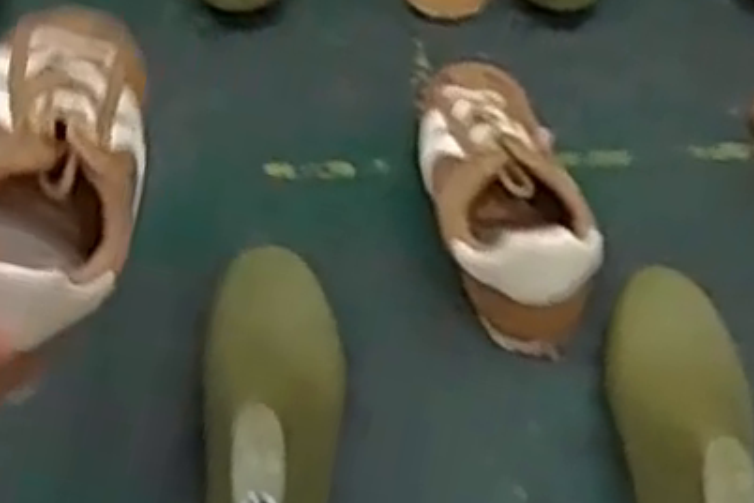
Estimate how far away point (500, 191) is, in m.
0.72
